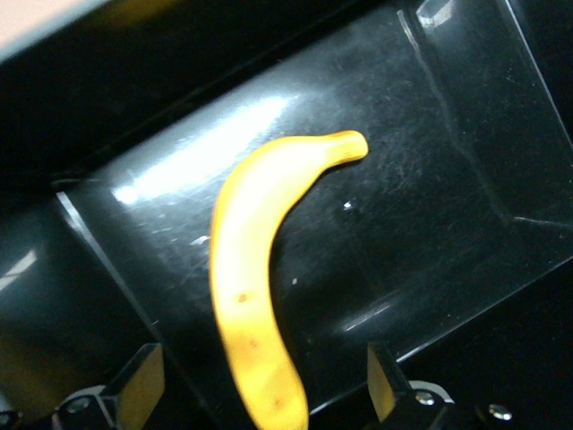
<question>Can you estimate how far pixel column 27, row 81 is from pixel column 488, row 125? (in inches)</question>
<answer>9.6 inches or so.</answer>
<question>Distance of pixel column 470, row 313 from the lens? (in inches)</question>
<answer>Close to 9.3 inches.</answer>
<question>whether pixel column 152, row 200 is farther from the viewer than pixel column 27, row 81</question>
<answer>yep</answer>
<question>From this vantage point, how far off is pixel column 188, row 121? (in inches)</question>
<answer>Pixel column 188, row 121 sits about 8.2 inches away.</answer>
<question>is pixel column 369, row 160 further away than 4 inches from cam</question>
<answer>yep</answer>
